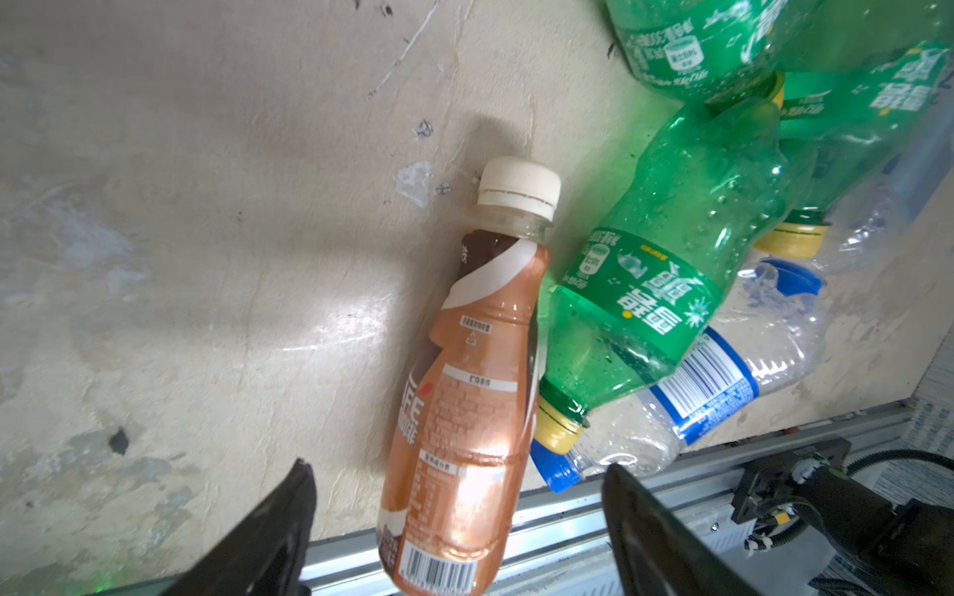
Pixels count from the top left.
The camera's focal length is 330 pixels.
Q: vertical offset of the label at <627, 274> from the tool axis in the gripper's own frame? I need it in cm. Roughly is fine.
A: up 3
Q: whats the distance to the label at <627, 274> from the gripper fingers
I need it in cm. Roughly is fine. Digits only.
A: 10
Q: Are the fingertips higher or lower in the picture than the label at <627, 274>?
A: lower
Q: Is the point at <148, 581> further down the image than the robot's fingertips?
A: yes
